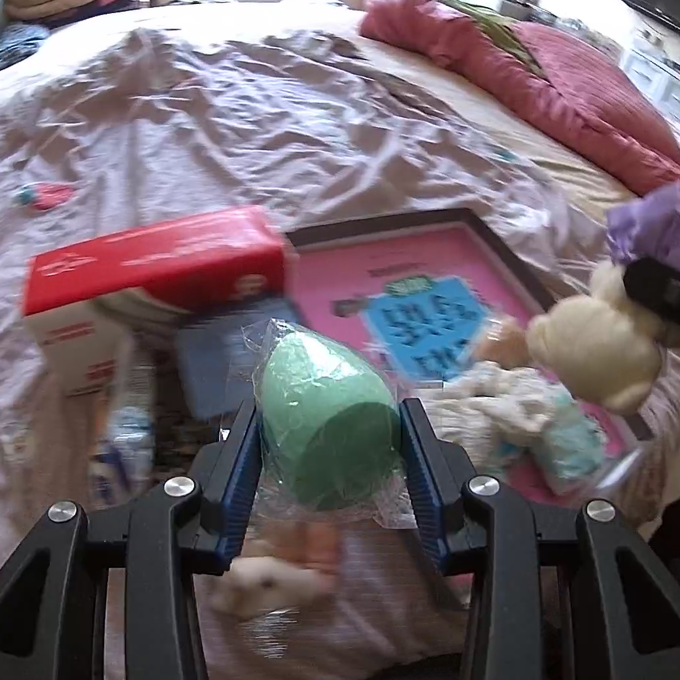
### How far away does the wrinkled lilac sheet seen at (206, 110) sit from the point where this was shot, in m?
0.511 meters

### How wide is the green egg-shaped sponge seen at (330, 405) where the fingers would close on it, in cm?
3.7 centimeters

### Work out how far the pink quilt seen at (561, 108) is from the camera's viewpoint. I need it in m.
0.717 meters

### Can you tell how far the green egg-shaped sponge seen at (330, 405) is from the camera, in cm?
10.0 centimeters

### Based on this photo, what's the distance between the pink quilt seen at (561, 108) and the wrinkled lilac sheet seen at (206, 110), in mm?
742 millimeters

